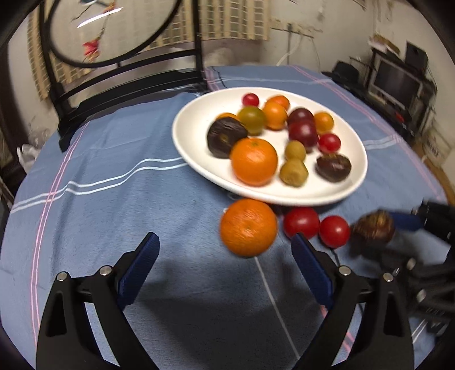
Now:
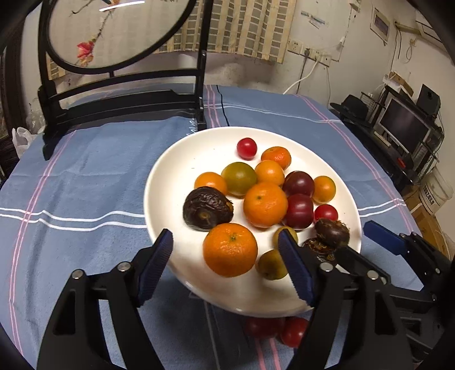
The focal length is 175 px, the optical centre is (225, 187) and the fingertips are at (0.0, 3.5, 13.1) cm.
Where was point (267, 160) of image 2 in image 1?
[270, 102]
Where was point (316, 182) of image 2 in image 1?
[316, 117]
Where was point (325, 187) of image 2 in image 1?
[324, 119]
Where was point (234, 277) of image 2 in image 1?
[262, 188]
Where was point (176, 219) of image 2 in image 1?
[200, 152]
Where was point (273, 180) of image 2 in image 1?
[278, 116]
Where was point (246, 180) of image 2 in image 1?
[256, 118]
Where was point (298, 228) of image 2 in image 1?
[306, 145]
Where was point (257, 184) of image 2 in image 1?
[265, 121]
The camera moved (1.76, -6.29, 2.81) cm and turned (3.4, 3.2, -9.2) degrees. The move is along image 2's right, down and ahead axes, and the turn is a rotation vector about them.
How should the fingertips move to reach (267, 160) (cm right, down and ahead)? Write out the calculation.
In image 1: (270, 102)
Lens distortion: too large to triangulate
Depth: about 20.3 cm
Right of the camera: about 5.1 cm
Down from the camera: about -3.1 cm
Offset = (right, down, depth) - fingertips = (5.1, -3.1, 20.3) - (0.0, 3.5, 13.1) = (5.1, -6.6, 7.2) cm
Would closing now pinch that exact spot? no
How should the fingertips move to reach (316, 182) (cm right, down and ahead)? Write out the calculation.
In image 1: (316, 117)
Lens distortion: too large to triangulate
Depth: about 20.2 cm
Right of the camera: about 11.7 cm
Down from the camera: about -0.6 cm
Offset = (right, down, depth) - fingertips = (11.7, -0.6, 20.2) - (0.0, 3.5, 13.1) = (11.7, -4.1, 7.1) cm
Would closing now pinch that exact spot? no
